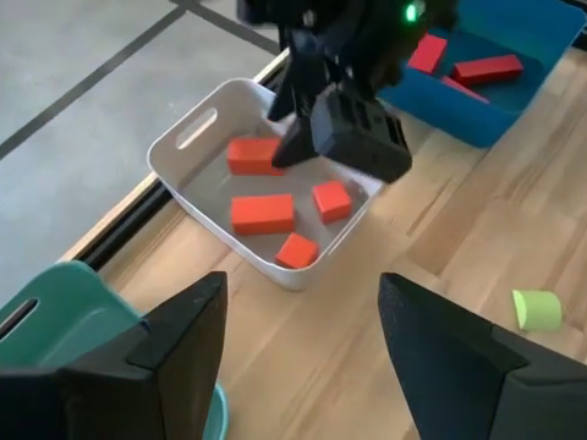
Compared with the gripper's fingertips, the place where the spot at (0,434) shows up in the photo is lower.
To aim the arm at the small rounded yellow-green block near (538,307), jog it 217 millimeters to the right and 128 millimeters down.
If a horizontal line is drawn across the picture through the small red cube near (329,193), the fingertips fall below it.
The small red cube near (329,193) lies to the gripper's right.
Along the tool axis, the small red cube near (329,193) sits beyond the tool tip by 281 millimeters.
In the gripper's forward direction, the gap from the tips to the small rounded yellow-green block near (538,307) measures 198 millimeters.
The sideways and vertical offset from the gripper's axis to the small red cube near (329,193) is 43 millimeters to the right and 50 millimeters down.
